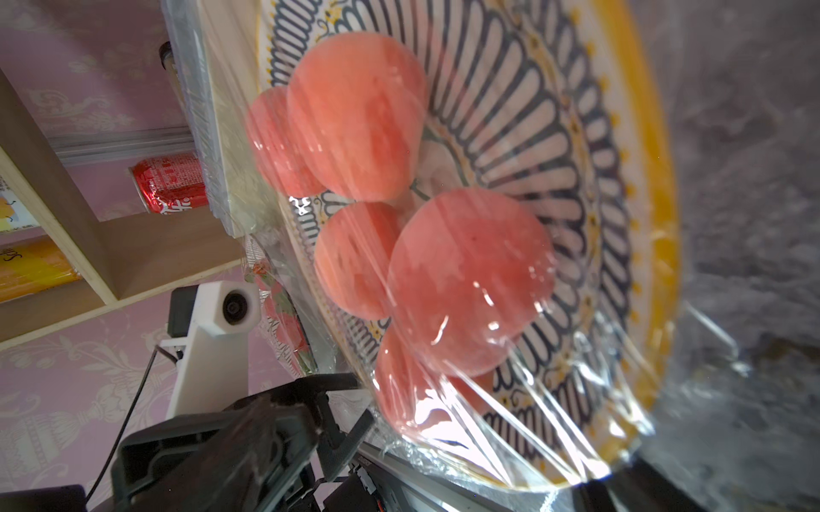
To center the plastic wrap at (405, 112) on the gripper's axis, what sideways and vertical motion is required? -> left 0.2 centimetres and up 8.4 centimetres
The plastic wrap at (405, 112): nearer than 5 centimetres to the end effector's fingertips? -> no
